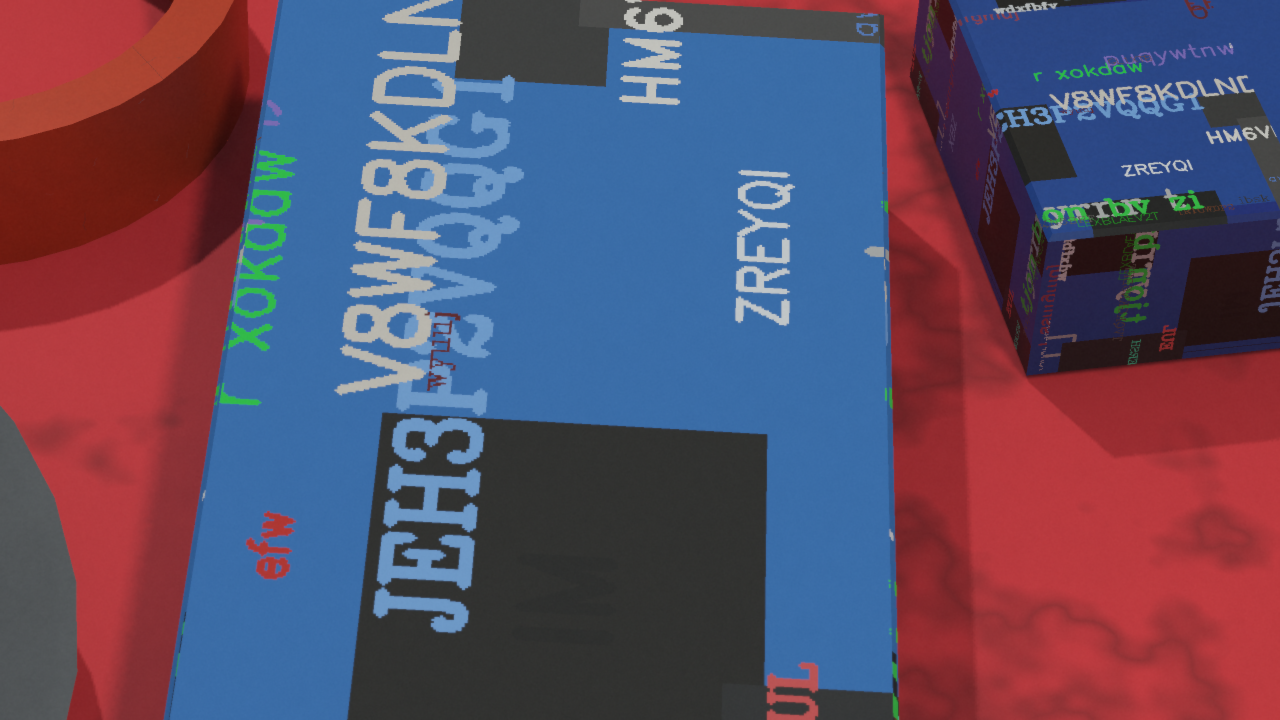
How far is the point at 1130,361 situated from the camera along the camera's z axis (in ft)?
1.89

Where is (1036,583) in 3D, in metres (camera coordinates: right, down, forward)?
(0.055, 0.031, 0.544)

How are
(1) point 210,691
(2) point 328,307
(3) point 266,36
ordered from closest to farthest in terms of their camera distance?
1. (1) point 210,691
2. (2) point 328,307
3. (3) point 266,36

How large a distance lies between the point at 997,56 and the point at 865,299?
0.219 feet

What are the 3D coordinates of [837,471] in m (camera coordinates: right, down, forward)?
(0.026, 0.015, 0.508)

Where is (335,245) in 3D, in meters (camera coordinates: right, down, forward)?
(-0.042, -0.016, 0.535)

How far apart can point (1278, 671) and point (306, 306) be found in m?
0.14

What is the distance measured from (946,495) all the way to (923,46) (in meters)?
0.09

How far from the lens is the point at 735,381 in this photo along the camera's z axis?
52.0 cm

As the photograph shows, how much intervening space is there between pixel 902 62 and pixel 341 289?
0.13 m

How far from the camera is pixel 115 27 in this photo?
0.62m

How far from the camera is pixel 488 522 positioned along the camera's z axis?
498 millimetres

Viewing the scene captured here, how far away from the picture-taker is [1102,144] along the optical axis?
570 millimetres

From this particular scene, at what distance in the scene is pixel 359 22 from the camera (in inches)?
22.47

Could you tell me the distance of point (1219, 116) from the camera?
57.5cm

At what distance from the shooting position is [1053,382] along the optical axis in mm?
573

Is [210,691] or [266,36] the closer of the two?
[210,691]

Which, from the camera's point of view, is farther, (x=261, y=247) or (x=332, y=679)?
(x=261, y=247)

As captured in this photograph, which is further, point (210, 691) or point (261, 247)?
point (261, 247)

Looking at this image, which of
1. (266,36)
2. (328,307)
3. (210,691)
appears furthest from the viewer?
(266,36)

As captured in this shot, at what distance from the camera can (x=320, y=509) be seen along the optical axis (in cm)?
49.9

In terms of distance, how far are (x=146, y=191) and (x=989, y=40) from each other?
129mm

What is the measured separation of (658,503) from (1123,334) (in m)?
0.10
